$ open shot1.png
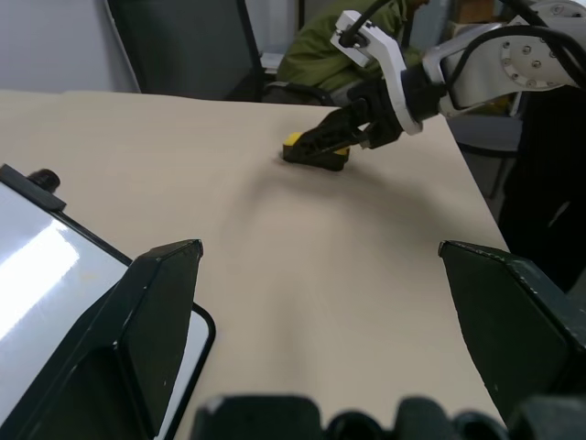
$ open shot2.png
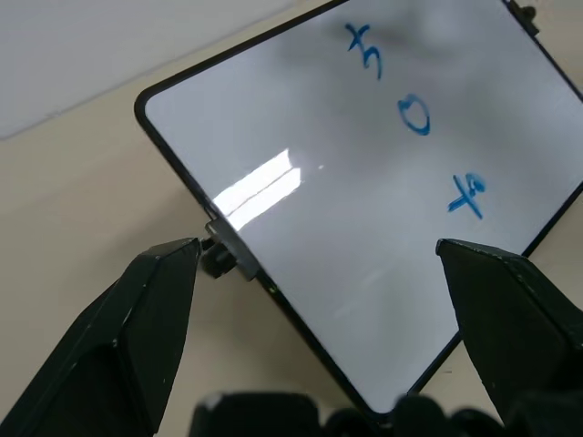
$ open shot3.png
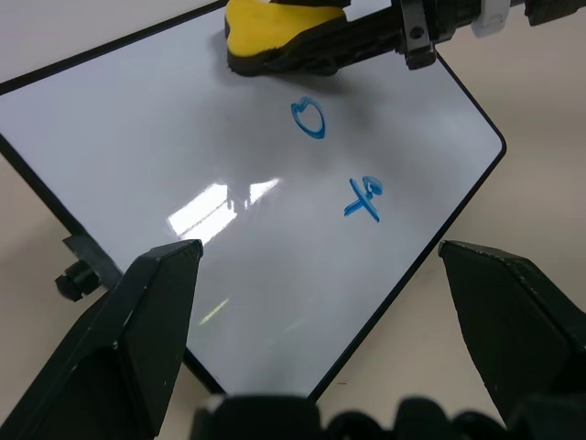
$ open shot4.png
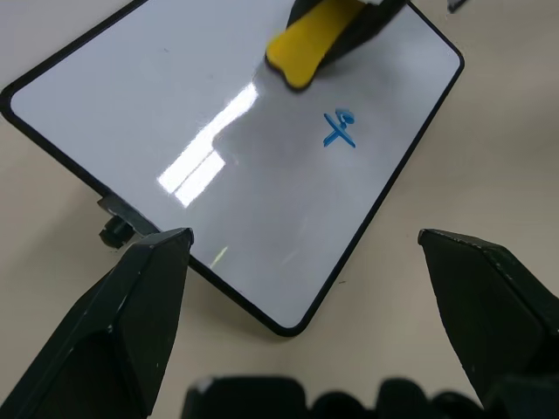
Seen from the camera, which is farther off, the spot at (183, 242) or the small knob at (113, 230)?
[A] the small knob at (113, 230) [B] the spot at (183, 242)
A
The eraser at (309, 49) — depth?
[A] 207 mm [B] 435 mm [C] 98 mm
A
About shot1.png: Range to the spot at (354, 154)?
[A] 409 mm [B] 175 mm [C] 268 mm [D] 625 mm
A
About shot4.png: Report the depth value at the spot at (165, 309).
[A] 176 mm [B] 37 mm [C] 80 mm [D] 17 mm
C
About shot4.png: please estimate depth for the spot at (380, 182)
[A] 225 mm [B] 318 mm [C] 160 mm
A
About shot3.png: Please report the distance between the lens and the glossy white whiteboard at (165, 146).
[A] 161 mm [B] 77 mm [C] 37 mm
A
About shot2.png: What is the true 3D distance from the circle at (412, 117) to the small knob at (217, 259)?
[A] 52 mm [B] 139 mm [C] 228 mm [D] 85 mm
B
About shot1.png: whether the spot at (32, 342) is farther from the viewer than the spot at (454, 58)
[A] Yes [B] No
B
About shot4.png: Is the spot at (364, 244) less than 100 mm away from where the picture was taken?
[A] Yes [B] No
B
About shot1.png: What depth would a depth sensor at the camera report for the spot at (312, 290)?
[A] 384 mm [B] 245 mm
B
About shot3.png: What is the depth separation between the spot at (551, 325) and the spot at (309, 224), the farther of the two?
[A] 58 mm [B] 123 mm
B
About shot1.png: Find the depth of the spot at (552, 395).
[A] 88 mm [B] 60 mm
B
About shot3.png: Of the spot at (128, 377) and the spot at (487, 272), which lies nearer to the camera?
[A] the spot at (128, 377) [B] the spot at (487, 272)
A
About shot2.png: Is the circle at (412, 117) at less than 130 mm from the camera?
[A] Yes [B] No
B
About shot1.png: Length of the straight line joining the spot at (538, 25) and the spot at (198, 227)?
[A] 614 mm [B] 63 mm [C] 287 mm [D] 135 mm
C
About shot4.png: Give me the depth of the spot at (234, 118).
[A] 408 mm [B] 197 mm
B
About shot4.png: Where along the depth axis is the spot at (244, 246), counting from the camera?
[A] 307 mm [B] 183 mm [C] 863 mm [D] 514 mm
B
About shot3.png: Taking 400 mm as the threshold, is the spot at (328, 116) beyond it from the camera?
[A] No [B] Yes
A
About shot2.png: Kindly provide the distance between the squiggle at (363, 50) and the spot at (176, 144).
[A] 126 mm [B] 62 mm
A
